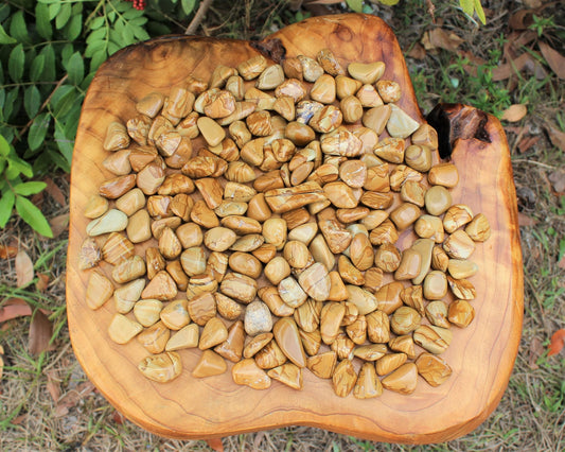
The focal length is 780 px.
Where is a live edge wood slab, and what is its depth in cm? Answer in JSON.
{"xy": [318, 400], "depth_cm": 54.7}
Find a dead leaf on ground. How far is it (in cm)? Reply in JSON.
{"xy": [518, 68], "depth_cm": 80.5}
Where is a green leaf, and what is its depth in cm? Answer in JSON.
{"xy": [33, 216], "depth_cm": 62.9}
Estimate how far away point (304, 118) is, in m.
0.598
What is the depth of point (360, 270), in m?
0.581
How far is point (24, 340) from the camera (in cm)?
73.4
